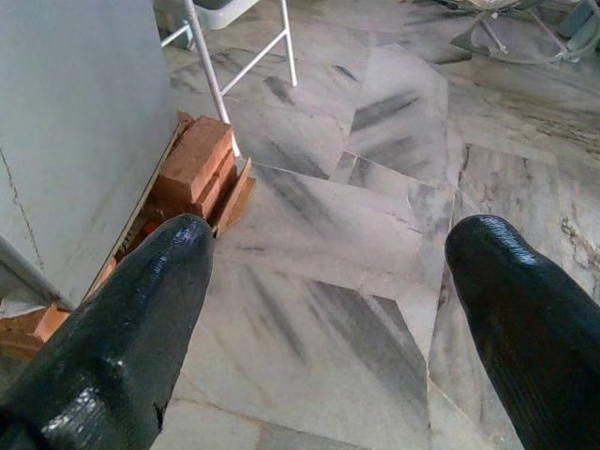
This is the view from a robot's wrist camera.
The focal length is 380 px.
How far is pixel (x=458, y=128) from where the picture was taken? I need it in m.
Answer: The estimated depth of pixel (x=458, y=128) from the camera is 1.297 meters.
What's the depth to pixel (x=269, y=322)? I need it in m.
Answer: By my estimate, pixel (x=269, y=322) is 0.841 meters from the camera.
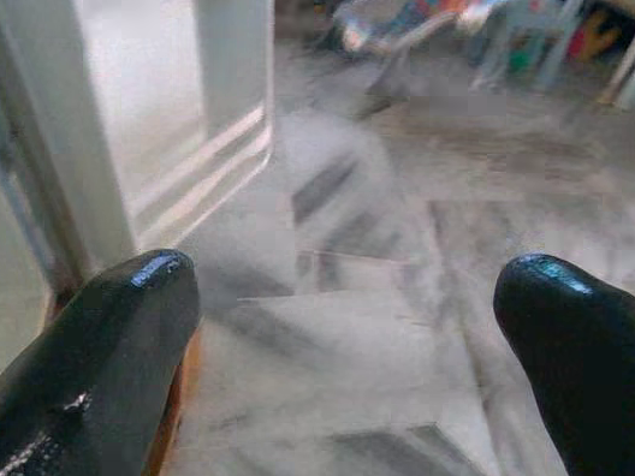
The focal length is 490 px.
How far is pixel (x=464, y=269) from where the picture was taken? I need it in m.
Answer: The estimated depth of pixel (x=464, y=269) from the camera is 1.169 meters.
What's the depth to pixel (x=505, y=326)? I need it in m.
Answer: By my estimate, pixel (x=505, y=326) is 0.103 meters from the camera.
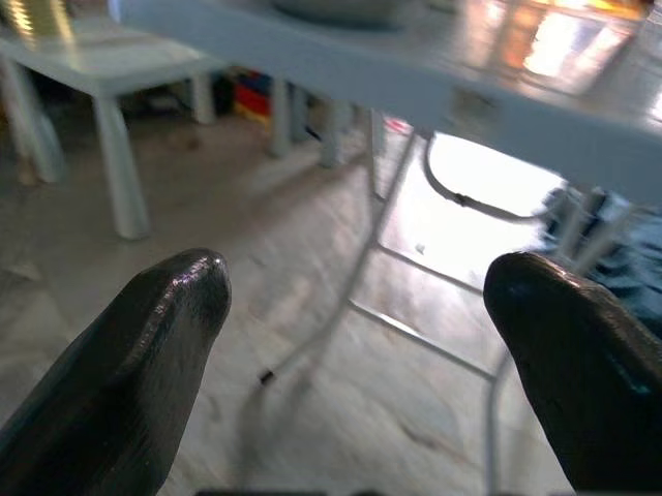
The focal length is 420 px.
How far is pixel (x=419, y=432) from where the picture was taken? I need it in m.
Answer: The estimated depth of pixel (x=419, y=432) from the camera is 0.866 meters.
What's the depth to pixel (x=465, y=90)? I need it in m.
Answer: By my estimate, pixel (x=465, y=90) is 0.283 meters from the camera.
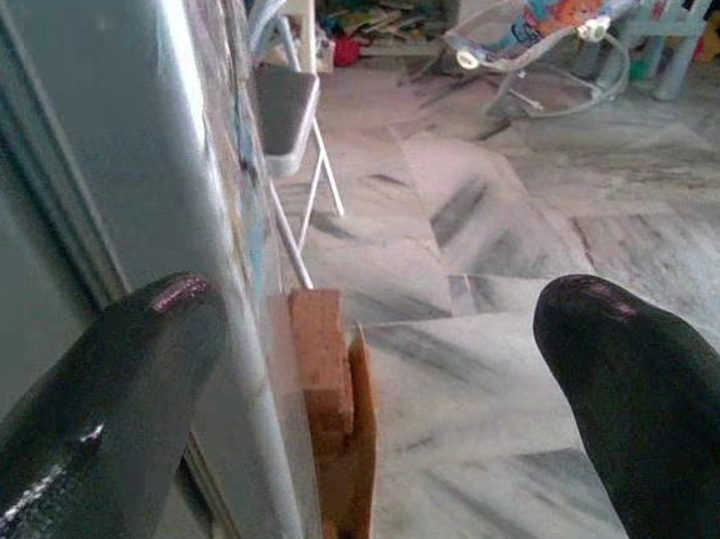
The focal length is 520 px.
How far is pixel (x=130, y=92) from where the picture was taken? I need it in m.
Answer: The estimated depth of pixel (x=130, y=92) from the camera is 0.100 meters.
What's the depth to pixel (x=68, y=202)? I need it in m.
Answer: By my estimate, pixel (x=68, y=202) is 0.110 meters from the camera.
